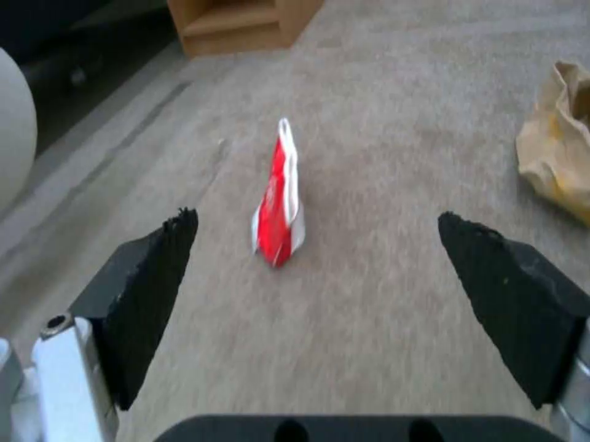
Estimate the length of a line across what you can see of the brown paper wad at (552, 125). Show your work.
Actual size ~ 14.6 cm
Edge pixels: (552, 68), (552, 201)
Size in the image = 201 - 68 = 133 px
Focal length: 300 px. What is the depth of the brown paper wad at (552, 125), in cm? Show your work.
Depth = focal length * actual size / size in the image = 300 * 14.6 / 133 = 32.9 cm
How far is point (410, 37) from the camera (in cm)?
68.0
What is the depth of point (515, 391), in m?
0.248
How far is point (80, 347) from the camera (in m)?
0.065
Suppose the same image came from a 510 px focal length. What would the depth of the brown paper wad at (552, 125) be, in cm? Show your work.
Depth = focal length * actual size / size in the image = 510 * 14.6 / 133 = 56.0 cm
